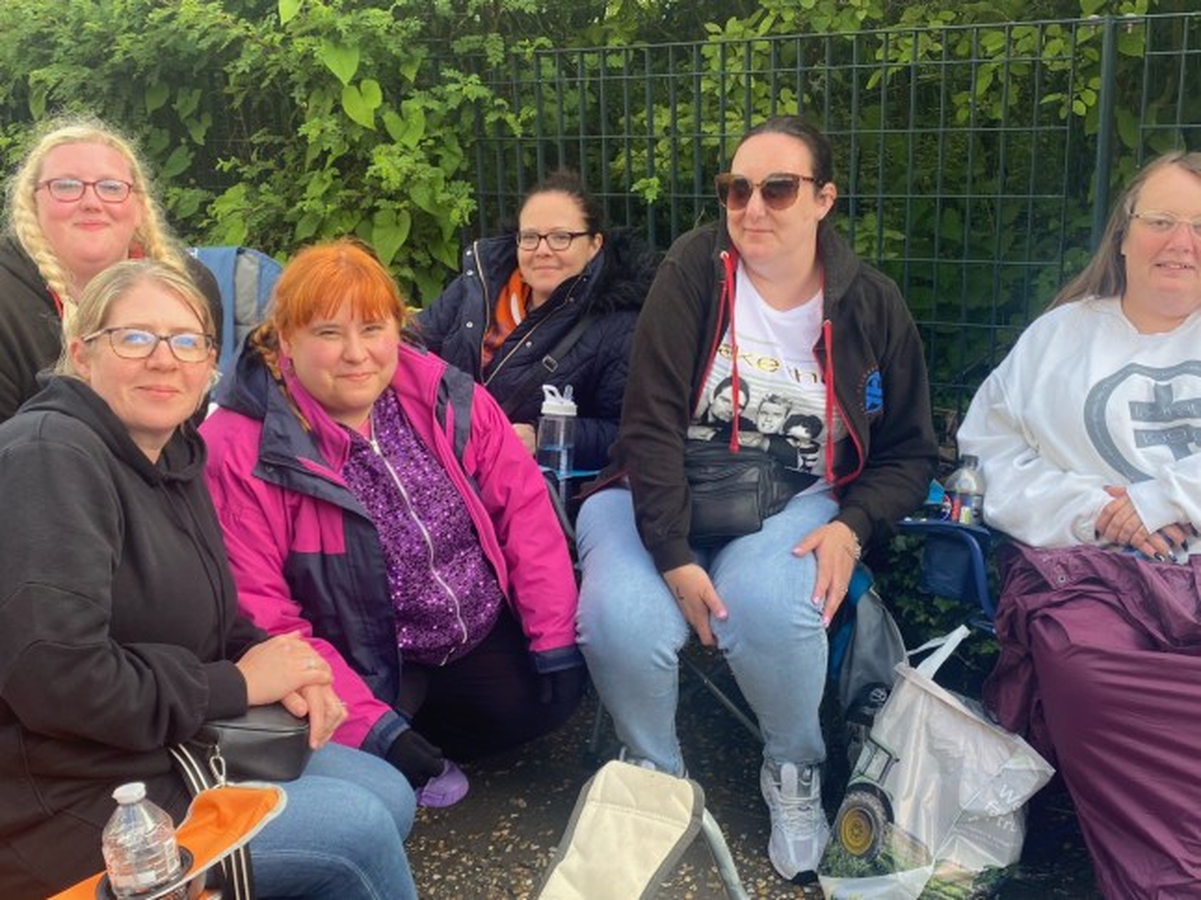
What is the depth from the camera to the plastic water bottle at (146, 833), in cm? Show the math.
Opposite edges: (131, 782), (131, 899)
True span parallel to the image plane ≈ 16.4 cm
Apparent span = 899 - 782 = 117 px
Focal length ≈ 1190 px
Distance = focal length × true span / apparent span = 1190 × 16.4 / 117 = 166.8 cm
